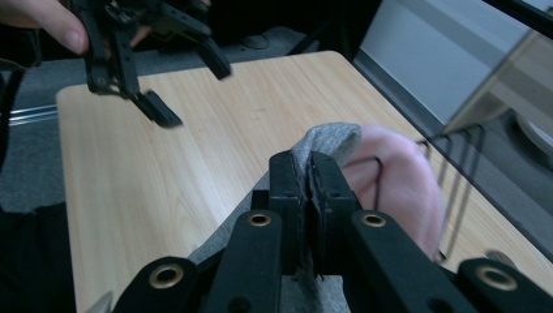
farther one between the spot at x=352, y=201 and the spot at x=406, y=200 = the spot at x=406, y=200
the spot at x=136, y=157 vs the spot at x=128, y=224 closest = the spot at x=128, y=224
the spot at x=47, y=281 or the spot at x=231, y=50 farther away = the spot at x=231, y=50
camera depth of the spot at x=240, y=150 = 0.457 m
